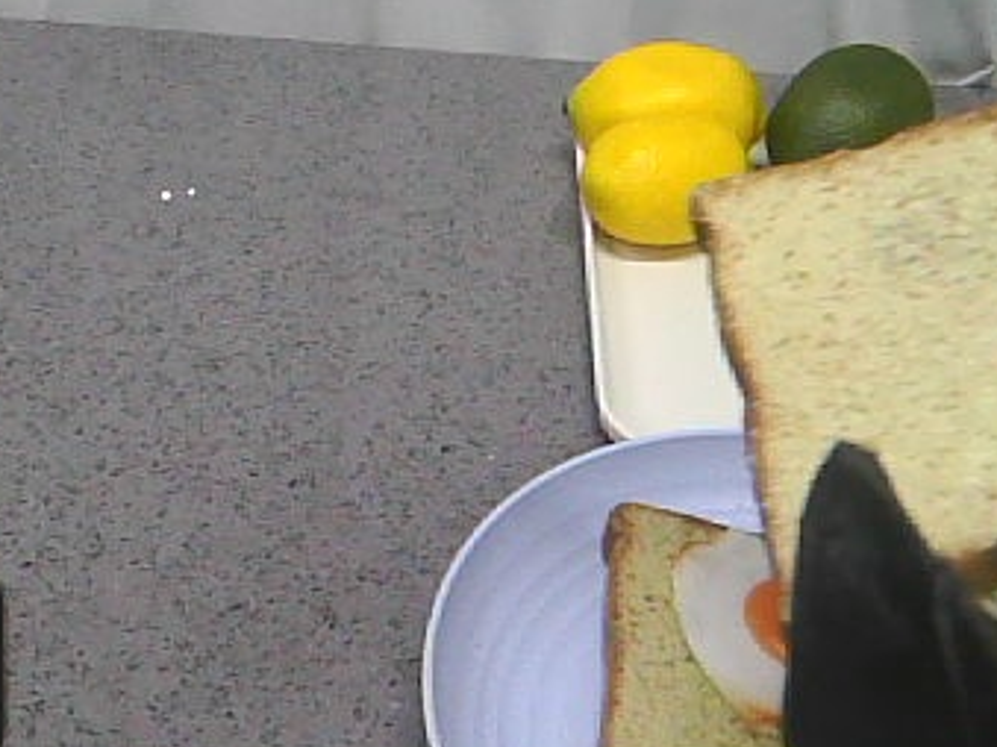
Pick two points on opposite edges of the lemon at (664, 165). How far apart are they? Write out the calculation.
Actual span ≈ 5.5 cm
Edges: (664, 116), (664, 245)
Span in pixels = 245 − 116 = 129 px
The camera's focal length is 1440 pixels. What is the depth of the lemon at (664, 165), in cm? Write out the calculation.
Distance = focal length × actual span ÷ span in pixels = 1440 × 5.5 ÷ 129 = 61.4 cm
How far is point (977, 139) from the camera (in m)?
0.294
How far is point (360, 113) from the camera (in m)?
0.727
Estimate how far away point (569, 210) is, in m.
0.653
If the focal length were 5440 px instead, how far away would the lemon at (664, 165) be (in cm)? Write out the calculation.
Distance = focal length × actual span ÷ span in pixels = 5440 × 5.5 ÷ 129 = 231.9 cm
